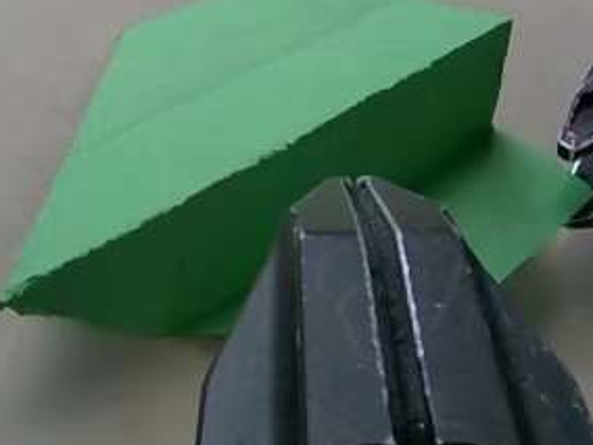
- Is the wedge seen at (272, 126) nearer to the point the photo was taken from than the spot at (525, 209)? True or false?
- true
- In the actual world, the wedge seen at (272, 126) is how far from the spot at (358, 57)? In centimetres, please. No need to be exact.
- Around 4 centimetres, point to point.
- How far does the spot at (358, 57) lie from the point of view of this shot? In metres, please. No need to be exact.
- The depth is 0.20 metres.
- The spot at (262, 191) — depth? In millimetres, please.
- 165 millimetres.
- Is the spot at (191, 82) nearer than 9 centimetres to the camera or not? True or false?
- false
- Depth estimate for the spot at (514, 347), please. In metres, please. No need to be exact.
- The spot at (514, 347) sits about 0.07 metres away.
